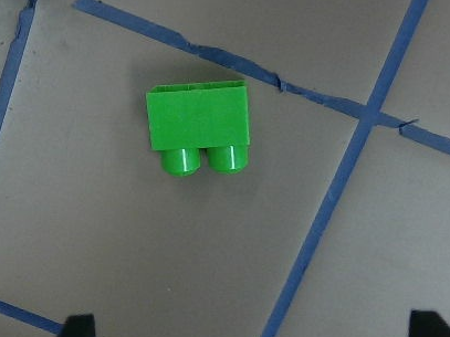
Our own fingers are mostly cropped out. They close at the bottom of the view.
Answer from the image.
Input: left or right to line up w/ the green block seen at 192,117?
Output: Left
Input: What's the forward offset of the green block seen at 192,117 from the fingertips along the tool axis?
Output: 16.4 cm
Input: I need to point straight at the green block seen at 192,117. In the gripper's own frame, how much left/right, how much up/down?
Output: 2.4 cm left, 5.8 cm up
